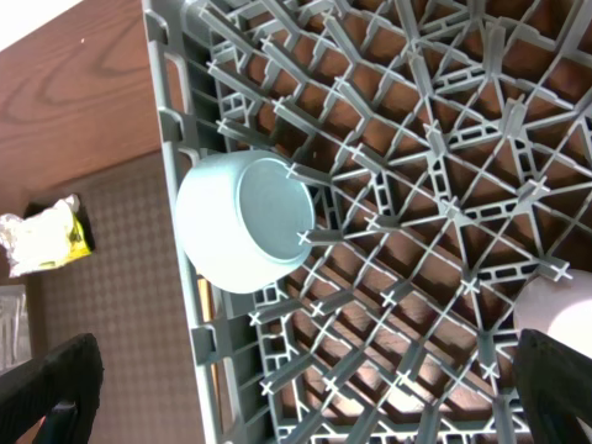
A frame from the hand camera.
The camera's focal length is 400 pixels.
From the camera's viewpoint, the farther of the spot at [307, 291] and the spot at [36, 32] is the spot at [36, 32].
From the camera's viewpoint, the farther of the spot at [401, 222] and the spot at [77, 83] is the spot at [77, 83].
The spot at [264, 415] has a depth from the camera of 0.386 m.
The spot at [77, 83] and the spot at [360, 391] sit about 0.520 m from each other.
The spot at [268, 301] appears at a camera distance of 0.395 m.
Along the camera's viewing axis, the spot at [360, 391] is 0.367 m out.
